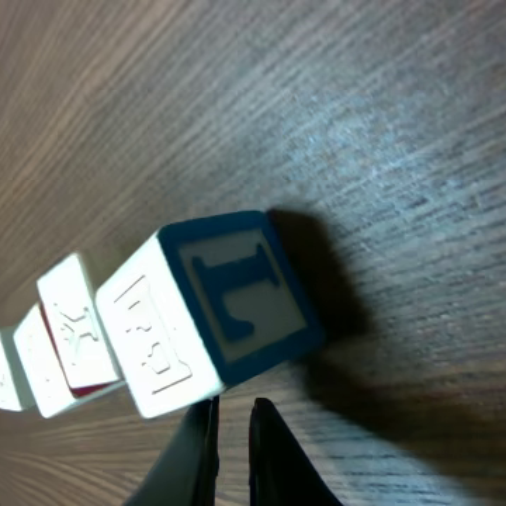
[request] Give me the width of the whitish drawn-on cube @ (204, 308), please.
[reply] Approximately 0.040 m.
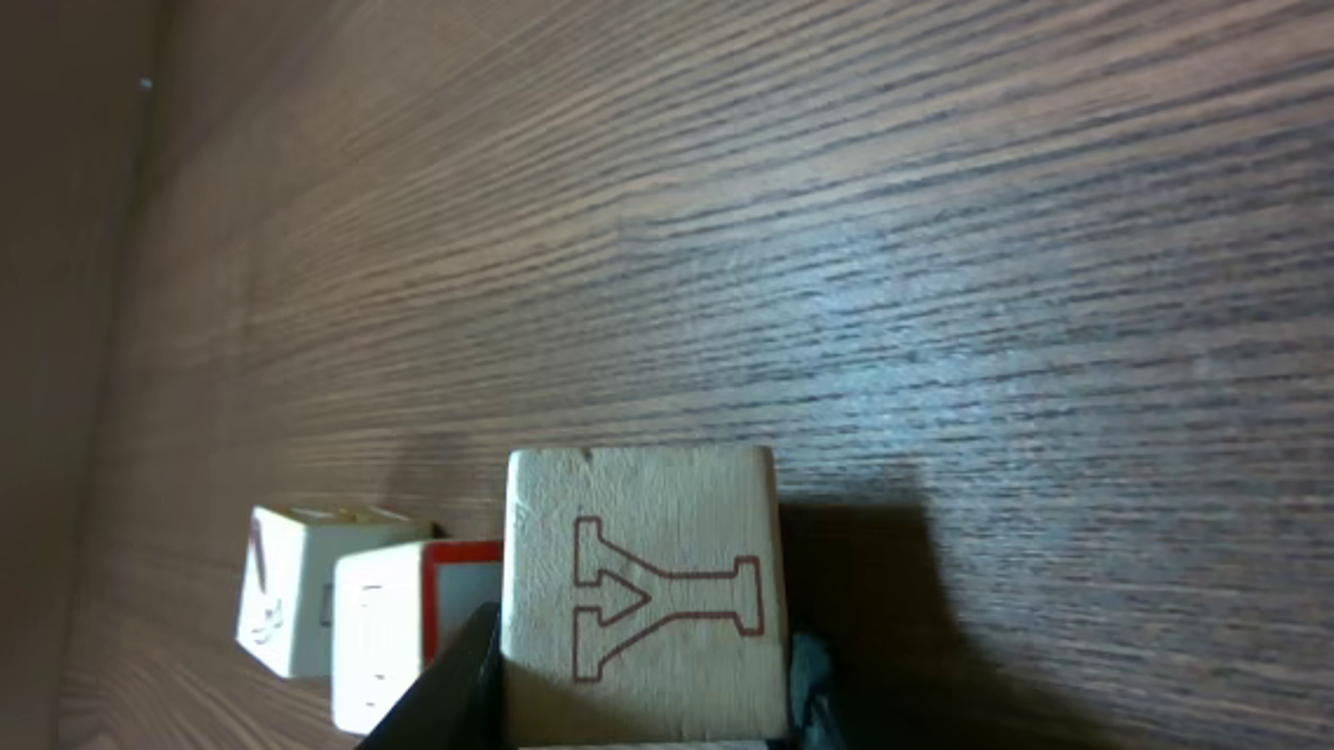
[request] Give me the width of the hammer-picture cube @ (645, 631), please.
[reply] Approximately 0.030 m.
